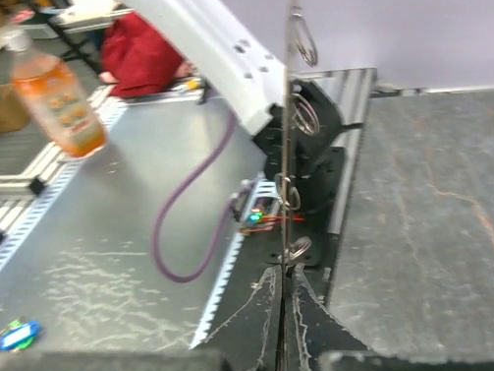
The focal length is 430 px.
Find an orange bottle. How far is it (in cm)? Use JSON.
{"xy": [43, 79], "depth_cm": 62.1}
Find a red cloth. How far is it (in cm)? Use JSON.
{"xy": [141, 59], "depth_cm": 80.9}
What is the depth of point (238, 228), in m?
0.533
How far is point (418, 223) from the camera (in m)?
0.476
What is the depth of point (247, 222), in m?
0.524
